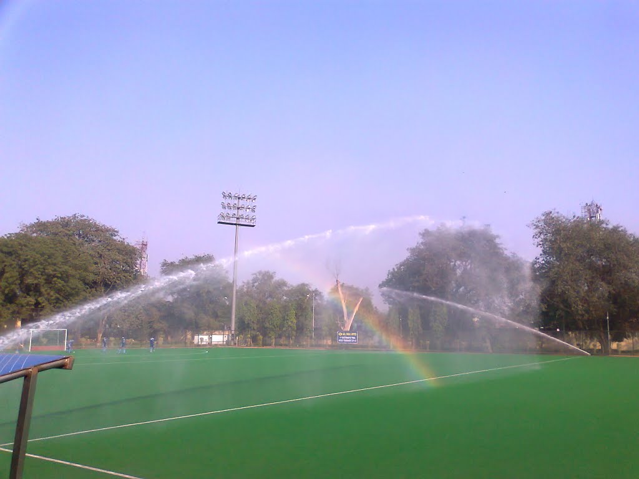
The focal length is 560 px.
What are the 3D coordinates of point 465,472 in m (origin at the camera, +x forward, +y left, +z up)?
(7.38, -1.93, -3.09)

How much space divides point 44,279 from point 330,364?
25625 millimetres

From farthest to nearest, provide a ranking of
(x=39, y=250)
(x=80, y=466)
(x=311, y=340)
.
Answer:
(x=311, y=340) → (x=39, y=250) → (x=80, y=466)

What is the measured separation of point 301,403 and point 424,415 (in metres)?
3.55

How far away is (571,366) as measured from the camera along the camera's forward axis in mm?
29406

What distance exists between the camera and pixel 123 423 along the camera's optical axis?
1138 cm

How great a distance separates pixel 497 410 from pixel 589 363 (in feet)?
73.7

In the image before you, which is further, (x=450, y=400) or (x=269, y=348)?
(x=269, y=348)

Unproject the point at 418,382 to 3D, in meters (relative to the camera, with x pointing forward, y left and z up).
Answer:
(19.81, -3.52, -5.09)

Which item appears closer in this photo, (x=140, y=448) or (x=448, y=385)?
(x=140, y=448)

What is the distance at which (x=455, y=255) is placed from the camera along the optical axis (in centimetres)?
5750

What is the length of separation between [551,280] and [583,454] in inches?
1785

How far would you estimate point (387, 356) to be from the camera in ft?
132

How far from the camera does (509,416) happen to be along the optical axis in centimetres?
1194

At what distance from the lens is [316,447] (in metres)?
9.00

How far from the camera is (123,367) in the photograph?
28.3 meters

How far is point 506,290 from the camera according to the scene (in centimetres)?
5378

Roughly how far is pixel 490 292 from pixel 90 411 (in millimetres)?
47197

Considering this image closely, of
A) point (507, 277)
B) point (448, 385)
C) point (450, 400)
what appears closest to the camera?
point (450, 400)

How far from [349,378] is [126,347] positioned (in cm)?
4445

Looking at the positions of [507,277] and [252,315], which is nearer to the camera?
[507,277]

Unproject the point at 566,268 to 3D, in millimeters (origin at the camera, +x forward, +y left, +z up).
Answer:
(47875, -21209, -2494)

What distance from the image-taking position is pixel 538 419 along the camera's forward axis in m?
11.6
